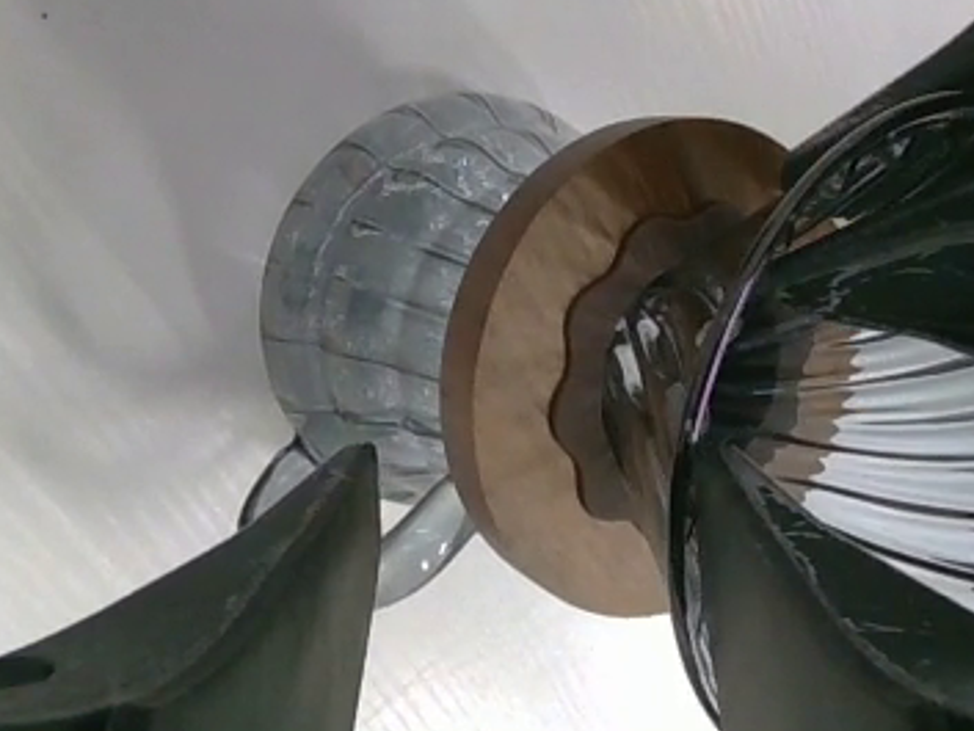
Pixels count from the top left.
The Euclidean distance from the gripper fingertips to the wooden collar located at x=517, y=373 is 5 centimeters.
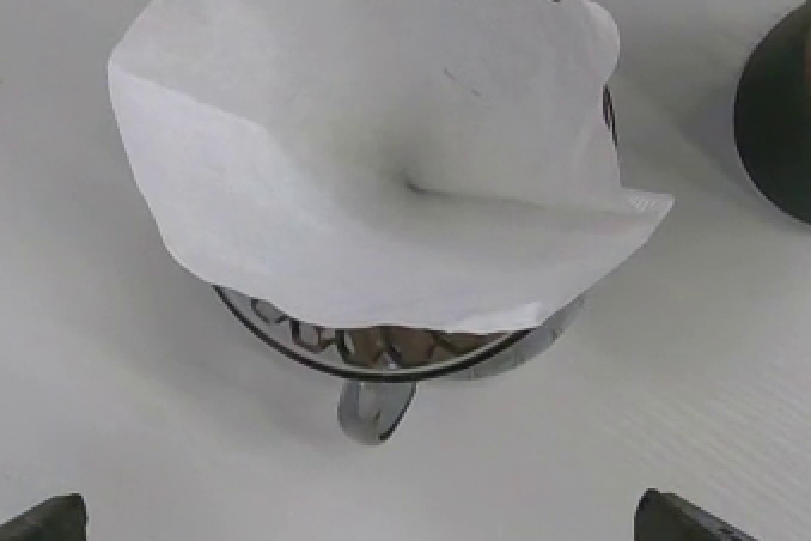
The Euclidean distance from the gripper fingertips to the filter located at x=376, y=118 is 15 centimeters.
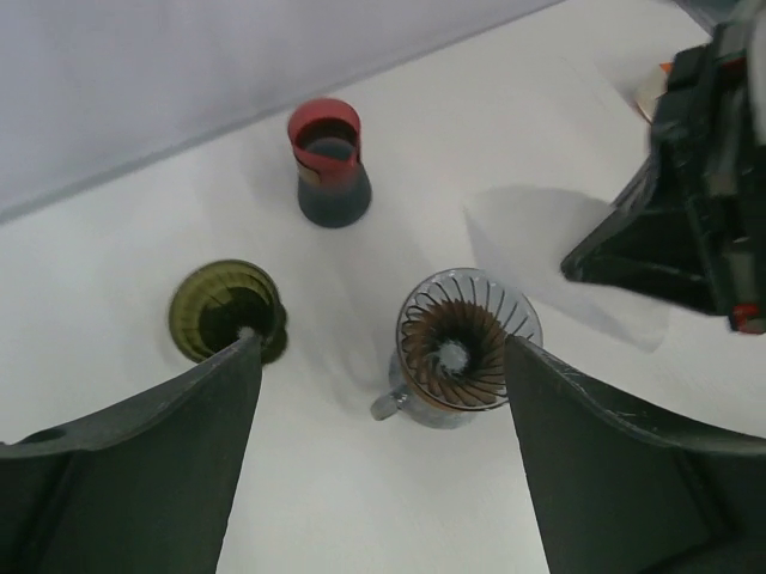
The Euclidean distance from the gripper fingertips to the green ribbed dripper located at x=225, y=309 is 38 centimeters.
